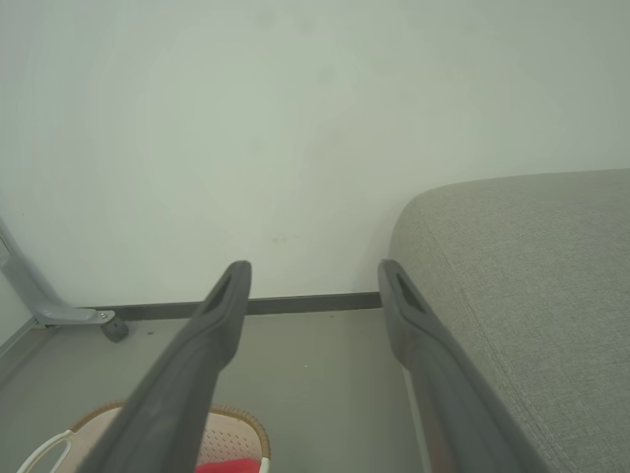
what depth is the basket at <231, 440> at 42.6 centimetres
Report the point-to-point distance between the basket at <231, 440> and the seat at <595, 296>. 46.1 centimetres
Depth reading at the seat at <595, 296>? 24.1 centimetres
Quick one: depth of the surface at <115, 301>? 78.8 centimetres
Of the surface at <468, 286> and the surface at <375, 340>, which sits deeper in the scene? the surface at <375, 340>
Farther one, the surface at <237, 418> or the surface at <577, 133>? the surface at <577, 133>
